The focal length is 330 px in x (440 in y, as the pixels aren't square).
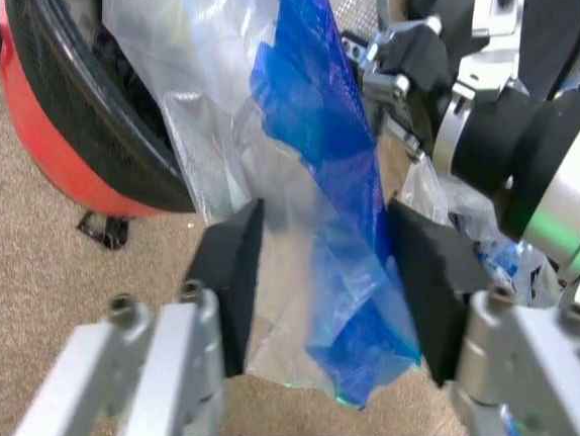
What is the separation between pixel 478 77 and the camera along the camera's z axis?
0.677ft

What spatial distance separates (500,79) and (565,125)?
4.1 centimetres

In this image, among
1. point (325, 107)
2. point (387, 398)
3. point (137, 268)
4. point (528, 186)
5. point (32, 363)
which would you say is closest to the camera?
point (325, 107)

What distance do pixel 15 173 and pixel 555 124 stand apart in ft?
1.87

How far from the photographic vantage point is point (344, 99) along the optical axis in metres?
0.13

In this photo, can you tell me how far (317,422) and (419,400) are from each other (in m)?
0.23

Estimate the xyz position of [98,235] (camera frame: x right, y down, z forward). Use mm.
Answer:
(-267, 18, 459)

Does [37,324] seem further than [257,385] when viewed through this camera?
No

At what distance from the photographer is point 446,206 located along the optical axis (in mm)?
708

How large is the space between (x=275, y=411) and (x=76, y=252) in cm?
32.1

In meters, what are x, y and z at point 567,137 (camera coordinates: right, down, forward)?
(0.153, -0.033, 0.175)

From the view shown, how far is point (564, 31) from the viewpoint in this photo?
1.933 ft

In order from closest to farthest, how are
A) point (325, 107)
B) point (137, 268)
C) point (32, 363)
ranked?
point (325, 107) < point (32, 363) < point (137, 268)

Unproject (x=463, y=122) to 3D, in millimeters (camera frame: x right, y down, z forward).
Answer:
(112, -46, 209)

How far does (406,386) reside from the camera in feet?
1.97

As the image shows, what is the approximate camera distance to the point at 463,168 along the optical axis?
21.8 cm

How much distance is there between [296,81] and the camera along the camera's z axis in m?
0.13

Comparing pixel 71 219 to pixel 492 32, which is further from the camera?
pixel 71 219

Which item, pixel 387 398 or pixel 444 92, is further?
pixel 387 398

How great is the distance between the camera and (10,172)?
0.43m

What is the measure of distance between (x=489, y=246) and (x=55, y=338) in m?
0.78

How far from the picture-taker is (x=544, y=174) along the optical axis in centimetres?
18.0

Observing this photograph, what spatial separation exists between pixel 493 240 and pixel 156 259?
0.68 metres
